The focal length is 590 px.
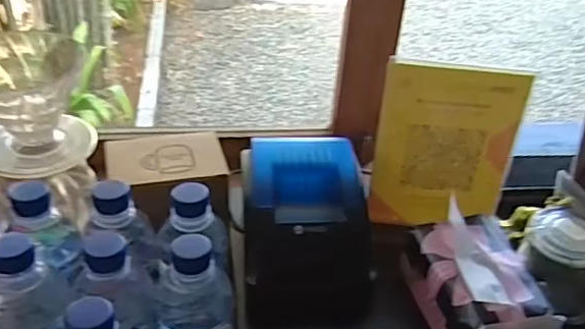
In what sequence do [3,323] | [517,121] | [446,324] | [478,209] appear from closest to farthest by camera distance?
[3,323]
[446,324]
[517,121]
[478,209]

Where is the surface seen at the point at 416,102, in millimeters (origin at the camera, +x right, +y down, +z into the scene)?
(127, -63, 601)

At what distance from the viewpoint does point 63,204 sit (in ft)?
1.82

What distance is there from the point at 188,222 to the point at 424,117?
0.26 metres

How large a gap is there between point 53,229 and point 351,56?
423 mm

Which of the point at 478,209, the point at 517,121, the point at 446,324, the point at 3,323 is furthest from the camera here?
the point at 478,209

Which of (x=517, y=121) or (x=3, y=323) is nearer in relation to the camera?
(x=3, y=323)

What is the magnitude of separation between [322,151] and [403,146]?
0.285 ft

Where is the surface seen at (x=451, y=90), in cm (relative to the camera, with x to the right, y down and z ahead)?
(16.0, -7.4, 58.6)

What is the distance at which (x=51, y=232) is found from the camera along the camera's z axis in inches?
20.63

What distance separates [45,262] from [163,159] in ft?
0.51

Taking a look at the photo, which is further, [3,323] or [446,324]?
[446,324]

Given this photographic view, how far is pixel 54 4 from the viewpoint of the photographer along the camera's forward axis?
2708 mm

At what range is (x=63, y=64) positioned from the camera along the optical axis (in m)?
0.57

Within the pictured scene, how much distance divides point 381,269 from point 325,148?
143 mm

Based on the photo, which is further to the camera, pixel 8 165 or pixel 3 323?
pixel 8 165

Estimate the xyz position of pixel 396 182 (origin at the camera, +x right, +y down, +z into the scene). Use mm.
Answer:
(117, 20, 650)

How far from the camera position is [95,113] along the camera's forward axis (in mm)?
2416

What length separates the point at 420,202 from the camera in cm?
67.5

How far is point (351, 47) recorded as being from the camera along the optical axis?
30.20 inches

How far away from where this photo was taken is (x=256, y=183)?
0.60 m

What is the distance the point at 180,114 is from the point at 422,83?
94.18 inches

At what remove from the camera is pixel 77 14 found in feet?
8.96
